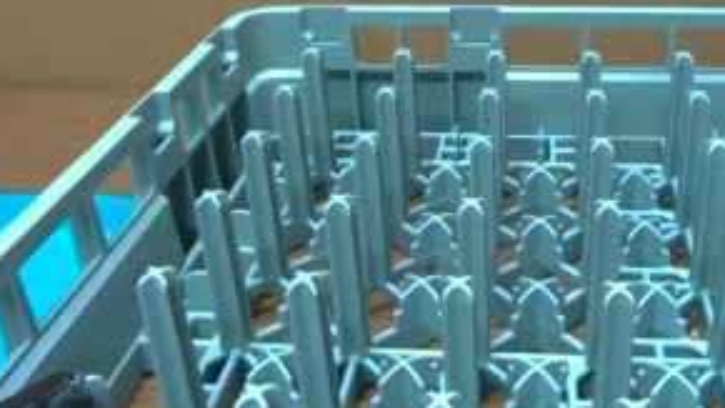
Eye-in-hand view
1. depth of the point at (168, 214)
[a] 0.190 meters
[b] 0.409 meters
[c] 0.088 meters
[b] 0.409 meters
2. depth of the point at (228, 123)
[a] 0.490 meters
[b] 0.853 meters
[a] 0.490 meters
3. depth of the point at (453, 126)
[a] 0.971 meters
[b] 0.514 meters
[b] 0.514 meters
